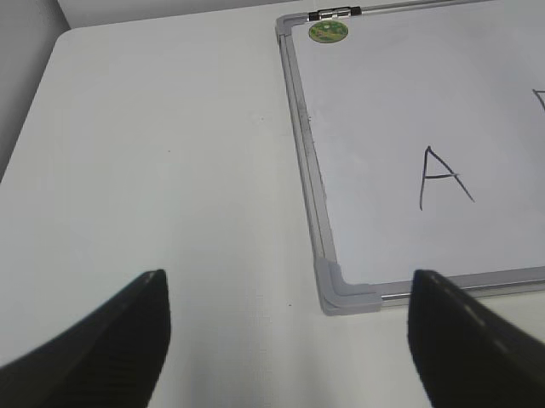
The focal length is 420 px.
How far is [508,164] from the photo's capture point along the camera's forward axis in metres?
0.419

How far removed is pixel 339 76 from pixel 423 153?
0.157 m

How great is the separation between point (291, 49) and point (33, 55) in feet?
1.217

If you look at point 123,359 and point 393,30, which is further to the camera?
point 393,30

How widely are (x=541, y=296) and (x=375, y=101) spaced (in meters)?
0.261

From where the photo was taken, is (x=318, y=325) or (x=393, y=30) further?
(x=393, y=30)

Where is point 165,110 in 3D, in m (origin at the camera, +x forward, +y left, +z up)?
(0.518, 0.132, 0.098)

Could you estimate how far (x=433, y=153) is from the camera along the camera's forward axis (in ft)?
1.428

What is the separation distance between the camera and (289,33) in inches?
23.36

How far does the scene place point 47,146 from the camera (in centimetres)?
49.3

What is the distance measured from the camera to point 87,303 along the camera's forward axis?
14.44 inches

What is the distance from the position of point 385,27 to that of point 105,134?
397 millimetres

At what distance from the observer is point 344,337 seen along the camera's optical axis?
332 mm

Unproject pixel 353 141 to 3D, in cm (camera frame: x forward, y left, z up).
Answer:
(45.5, -8.8, 5.3)

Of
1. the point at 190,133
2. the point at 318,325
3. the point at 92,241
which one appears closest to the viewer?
the point at 318,325

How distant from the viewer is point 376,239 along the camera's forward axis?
0.379m

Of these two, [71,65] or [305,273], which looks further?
[71,65]

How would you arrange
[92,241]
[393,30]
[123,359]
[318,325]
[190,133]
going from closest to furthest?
[123,359] → [318,325] → [92,241] → [190,133] → [393,30]

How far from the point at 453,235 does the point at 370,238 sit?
0.073m

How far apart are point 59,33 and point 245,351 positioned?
610 millimetres

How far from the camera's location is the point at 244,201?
1.387 feet

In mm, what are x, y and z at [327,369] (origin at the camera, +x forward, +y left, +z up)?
(319, -41, -136)

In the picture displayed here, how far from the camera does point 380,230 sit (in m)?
0.384
